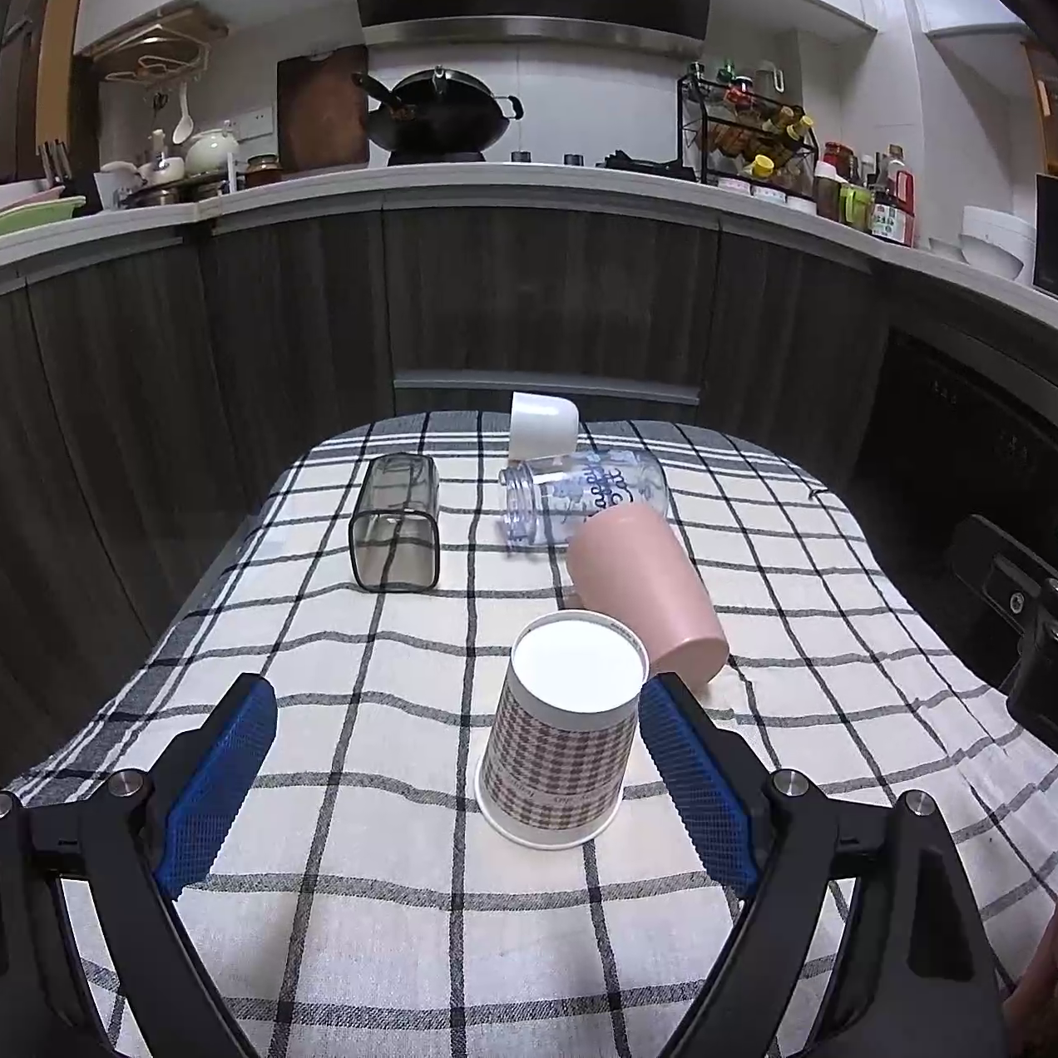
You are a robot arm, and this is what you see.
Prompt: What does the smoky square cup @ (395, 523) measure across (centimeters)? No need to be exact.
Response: Roughly 6 centimeters.

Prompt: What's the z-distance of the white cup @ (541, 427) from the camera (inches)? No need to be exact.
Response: Roughly 18 inches.

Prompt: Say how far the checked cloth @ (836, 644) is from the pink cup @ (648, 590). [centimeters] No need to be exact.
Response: Roughly 18 centimeters.

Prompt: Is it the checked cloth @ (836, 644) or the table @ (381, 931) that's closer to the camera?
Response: The table.

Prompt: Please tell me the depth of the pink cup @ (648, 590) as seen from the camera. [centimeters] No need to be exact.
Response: Roughly 26 centimeters.

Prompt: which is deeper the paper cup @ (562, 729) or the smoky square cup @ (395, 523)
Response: The smoky square cup.

